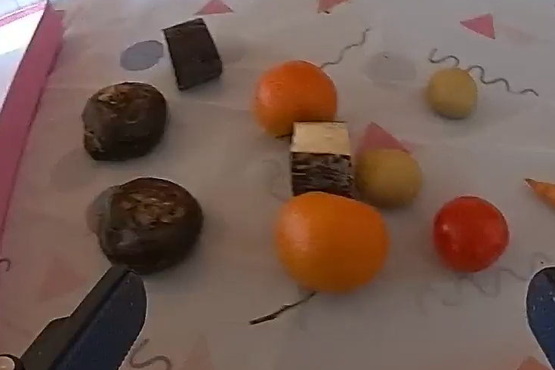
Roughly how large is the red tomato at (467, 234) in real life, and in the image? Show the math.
Actual span ~ 2.9 cm
Opposite edges: (436, 250), (503, 216)
Apparent span = sqrt((503 - 436)**2 + (250 - 216)**2) = 75 px
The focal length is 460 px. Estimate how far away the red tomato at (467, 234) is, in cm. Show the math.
Distance from the camera = focal length * actual span / apparent span = 460 * 2.9 / 75 = 17.8 cm
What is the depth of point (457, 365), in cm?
14.6
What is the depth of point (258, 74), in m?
0.261
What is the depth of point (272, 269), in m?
0.177
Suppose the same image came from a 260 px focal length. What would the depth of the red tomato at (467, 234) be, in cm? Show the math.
Distance from the camera = focal length * actual span / apparent span = 260 * 2.9 / 75 = 10.1 cm
